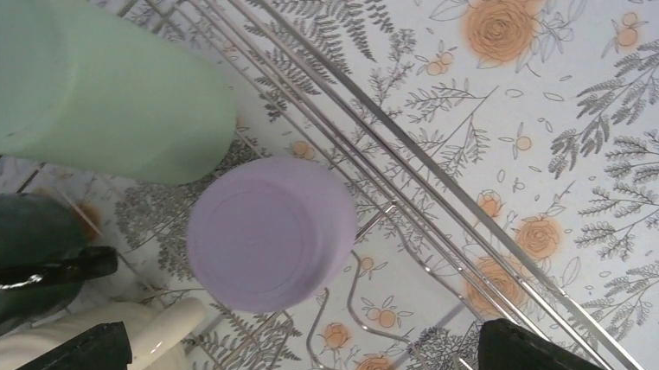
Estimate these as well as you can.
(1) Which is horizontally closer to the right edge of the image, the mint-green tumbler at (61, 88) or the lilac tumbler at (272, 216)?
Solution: the lilac tumbler
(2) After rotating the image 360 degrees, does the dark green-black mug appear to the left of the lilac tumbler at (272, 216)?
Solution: yes
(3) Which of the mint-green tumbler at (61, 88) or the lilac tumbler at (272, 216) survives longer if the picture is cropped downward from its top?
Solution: the lilac tumbler
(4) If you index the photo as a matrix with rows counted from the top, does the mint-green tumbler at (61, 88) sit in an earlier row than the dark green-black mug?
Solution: yes
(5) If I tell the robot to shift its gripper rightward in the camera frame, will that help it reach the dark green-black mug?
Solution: no
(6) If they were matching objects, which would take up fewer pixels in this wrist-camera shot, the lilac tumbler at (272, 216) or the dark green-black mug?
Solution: the dark green-black mug
